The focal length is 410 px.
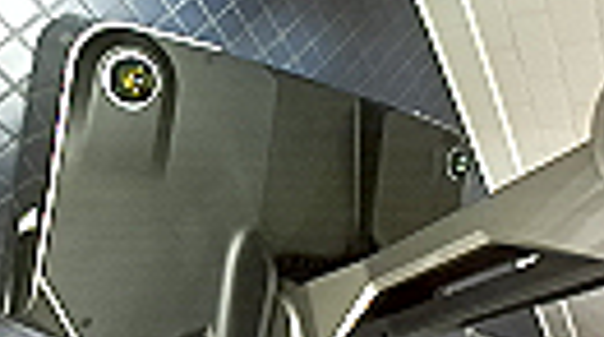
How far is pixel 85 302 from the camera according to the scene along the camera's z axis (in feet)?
1.185

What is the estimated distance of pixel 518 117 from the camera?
1076 mm

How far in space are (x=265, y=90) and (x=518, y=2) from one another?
2.164 feet

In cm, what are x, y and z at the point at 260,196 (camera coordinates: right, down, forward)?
(-4.9, 3.2, 47.7)

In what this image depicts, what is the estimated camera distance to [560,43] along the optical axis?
869 mm

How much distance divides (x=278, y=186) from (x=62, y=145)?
265 mm

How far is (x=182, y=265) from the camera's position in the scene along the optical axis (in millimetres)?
419

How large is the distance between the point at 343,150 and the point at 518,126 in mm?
691

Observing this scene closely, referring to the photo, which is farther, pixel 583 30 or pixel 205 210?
pixel 583 30

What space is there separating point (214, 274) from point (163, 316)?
67mm

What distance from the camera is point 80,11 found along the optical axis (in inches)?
23.03

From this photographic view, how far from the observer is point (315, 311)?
0.436 metres

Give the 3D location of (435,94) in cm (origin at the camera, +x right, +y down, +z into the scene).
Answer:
(33.3, -18.5, 108.1)

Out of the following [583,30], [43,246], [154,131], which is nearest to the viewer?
[43,246]

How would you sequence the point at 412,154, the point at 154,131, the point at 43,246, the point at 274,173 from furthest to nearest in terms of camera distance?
the point at 412,154 → the point at 274,173 → the point at 154,131 → the point at 43,246

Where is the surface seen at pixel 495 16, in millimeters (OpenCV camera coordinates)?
(408, -322, 926)

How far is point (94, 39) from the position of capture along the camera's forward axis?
0.363m

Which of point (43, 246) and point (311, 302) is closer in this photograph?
point (43, 246)

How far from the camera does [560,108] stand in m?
0.974

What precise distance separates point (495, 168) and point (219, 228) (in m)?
1.059

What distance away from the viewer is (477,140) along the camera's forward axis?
123.6 cm

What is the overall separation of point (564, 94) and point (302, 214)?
713 mm

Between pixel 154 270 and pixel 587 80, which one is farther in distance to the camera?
pixel 587 80
